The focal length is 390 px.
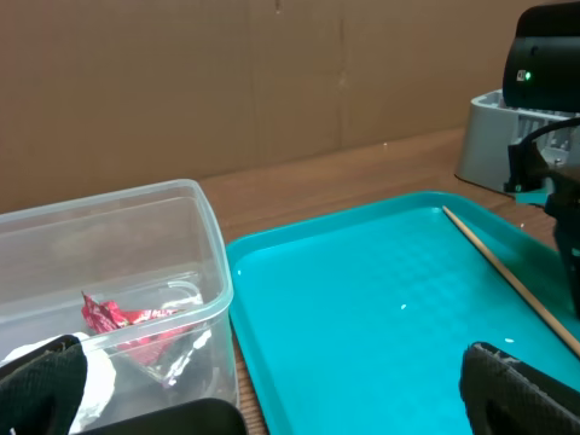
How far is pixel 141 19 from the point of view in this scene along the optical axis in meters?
0.49

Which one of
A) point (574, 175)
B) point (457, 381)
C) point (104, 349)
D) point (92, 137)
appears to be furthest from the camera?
point (92, 137)

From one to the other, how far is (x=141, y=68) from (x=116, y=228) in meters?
0.27

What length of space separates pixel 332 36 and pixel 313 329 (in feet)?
1.45

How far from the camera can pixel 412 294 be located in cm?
35.7

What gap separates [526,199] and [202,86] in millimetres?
421

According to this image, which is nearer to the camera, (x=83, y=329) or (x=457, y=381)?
(x=457, y=381)

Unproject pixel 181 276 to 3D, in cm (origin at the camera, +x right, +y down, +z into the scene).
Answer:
(-10.8, 5.8, 38.6)

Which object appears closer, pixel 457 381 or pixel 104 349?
pixel 104 349

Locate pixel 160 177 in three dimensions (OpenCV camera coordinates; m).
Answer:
(-0.197, -0.061, 0.586)

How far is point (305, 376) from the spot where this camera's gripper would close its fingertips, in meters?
0.21

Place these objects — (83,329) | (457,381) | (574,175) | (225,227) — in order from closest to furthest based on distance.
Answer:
(457,381), (574,175), (83,329), (225,227)

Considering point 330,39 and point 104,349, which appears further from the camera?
point 330,39

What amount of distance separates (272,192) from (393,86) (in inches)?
11.13

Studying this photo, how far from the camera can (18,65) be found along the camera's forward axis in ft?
1.52

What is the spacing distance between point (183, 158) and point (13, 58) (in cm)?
23.9

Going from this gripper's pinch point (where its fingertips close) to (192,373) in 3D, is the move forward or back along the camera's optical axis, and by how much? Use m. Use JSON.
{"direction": "forward", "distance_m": 0.169}

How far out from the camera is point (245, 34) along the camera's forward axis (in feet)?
1.76

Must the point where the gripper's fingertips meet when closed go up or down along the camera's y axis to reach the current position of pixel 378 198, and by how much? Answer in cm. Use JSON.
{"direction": "up", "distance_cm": 5.9}

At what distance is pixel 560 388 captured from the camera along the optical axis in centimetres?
7.0

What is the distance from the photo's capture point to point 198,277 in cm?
38.3

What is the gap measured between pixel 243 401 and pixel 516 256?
0.974 feet

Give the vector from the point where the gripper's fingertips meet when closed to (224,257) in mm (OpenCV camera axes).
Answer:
(-36, -9, 148)

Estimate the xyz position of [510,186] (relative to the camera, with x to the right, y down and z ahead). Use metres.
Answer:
(0.187, -0.026, 0.339)

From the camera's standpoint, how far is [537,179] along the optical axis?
326mm

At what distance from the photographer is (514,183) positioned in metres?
0.34

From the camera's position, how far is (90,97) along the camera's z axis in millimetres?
505
